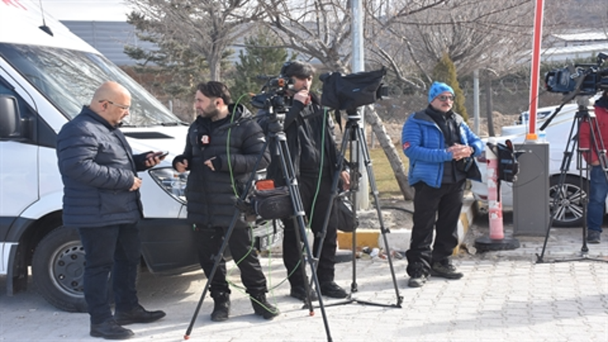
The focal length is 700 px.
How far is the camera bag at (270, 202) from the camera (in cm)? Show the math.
Opposite edges: (253, 203), (292, 204)
Real span ≈ 28.4 cm
Span in the image = sqrt((292 - 253)^2 + (204 - 203)^2) = 39 px
Depth = focal length * real span / span in the image = 700 * 28.4 / 39 = 509.7 cm
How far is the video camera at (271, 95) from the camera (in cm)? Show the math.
Opposite edges: (250, 103), (292, 80)
Real span ≈ 35.3 cm
Span in the image = sqrt((292 - 250)^2 + (103 - 80)^2) = 48 px
Depth = focal length * real span / span in the image = 700 * 35.3 / 48 = 514.8 cm
